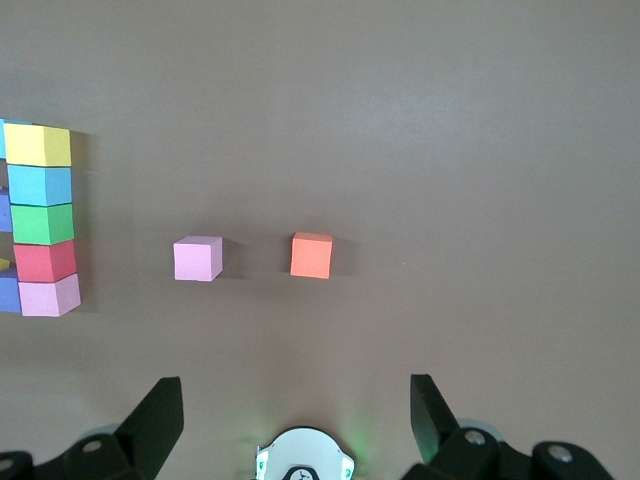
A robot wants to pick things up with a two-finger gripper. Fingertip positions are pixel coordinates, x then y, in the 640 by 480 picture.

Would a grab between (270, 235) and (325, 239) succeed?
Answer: No

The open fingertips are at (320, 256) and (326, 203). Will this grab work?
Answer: No

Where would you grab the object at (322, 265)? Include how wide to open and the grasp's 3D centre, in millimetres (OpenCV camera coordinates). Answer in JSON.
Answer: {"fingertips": [[287, 251], [336, 256]], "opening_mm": 80, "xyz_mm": [-17, 21, 638]}

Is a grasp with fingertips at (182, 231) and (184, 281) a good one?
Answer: Yes

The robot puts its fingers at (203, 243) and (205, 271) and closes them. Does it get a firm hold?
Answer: No

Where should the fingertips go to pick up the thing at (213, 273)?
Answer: [[195, 230], [204, 283]]

